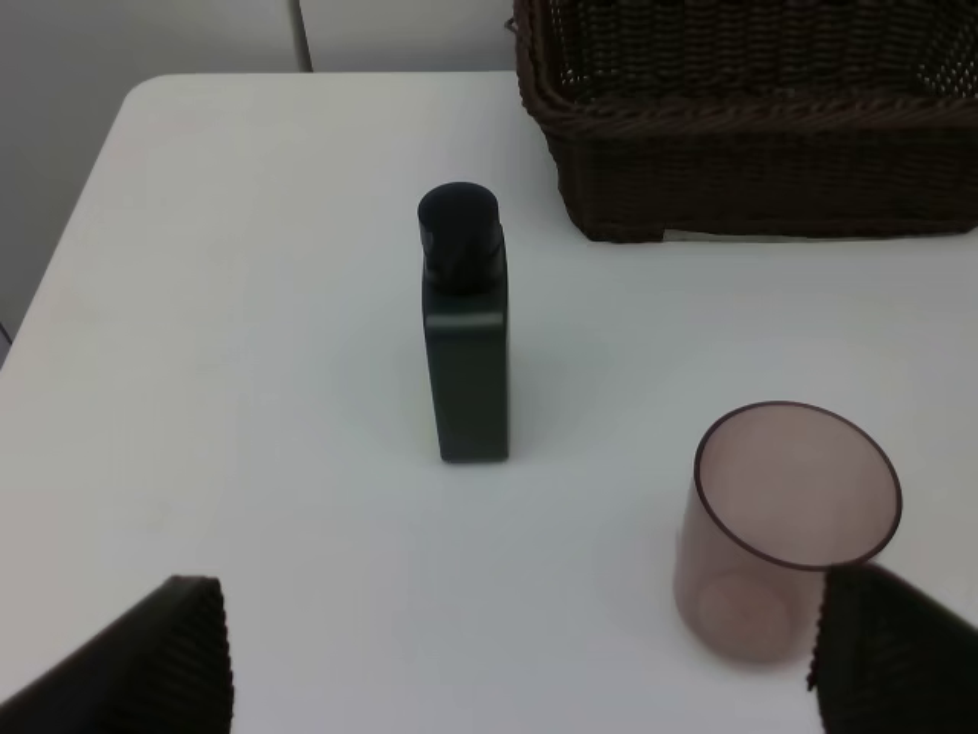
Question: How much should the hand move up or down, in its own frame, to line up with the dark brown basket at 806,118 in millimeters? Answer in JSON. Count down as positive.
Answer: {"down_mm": -13}

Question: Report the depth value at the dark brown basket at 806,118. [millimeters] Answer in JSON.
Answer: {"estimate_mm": 442}

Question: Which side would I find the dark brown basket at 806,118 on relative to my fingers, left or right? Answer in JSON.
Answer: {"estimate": "right"}

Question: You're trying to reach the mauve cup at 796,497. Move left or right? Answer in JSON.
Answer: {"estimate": "right"}

